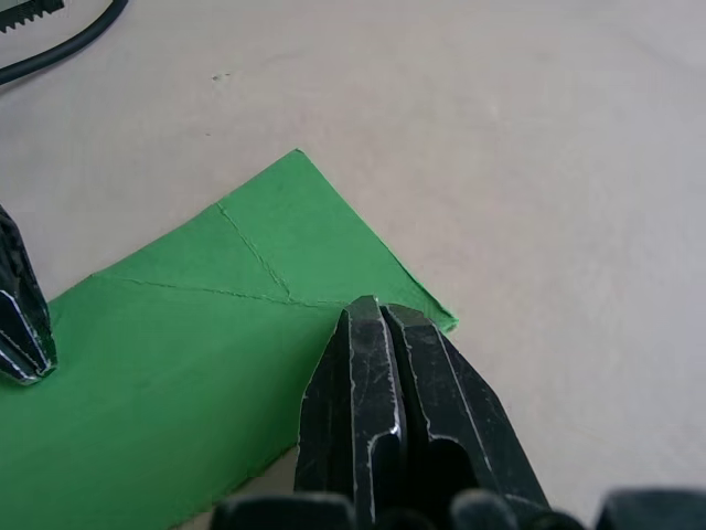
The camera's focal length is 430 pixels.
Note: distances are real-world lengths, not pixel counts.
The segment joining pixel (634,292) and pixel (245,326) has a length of 4 inches.
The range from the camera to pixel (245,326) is 4 inches.
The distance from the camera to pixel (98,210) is 5 inches.
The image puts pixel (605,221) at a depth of 5 inches.
